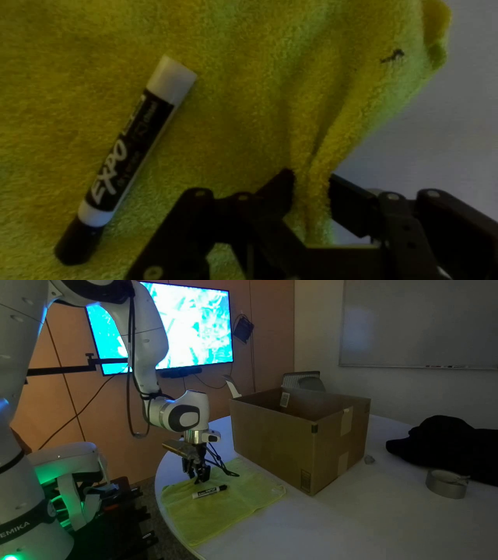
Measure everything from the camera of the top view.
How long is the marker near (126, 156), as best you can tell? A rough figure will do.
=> 12 cm
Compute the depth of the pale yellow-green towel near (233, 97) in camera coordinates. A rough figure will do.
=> 15 cm
